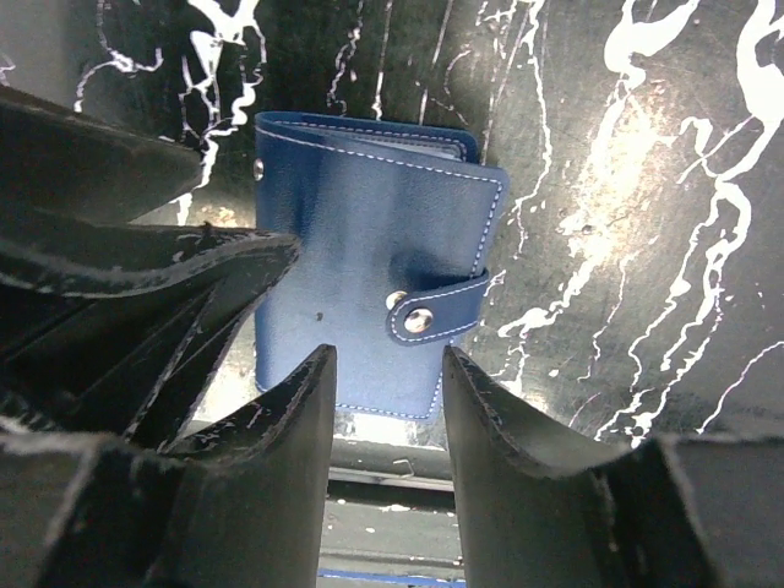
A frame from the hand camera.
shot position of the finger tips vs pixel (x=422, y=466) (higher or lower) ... higher
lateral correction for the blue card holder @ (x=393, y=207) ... 0.001 m right
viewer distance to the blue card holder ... 0.152 m
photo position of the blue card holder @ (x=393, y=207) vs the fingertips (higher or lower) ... higher
